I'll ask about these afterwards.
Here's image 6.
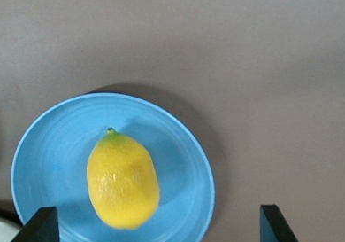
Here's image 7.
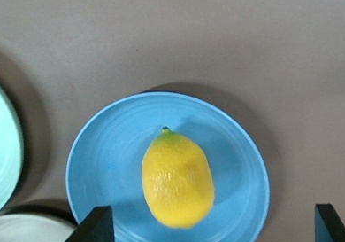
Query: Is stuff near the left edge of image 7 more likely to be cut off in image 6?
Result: yes
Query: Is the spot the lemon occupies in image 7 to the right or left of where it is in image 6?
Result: right
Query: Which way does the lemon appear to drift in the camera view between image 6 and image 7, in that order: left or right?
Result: right
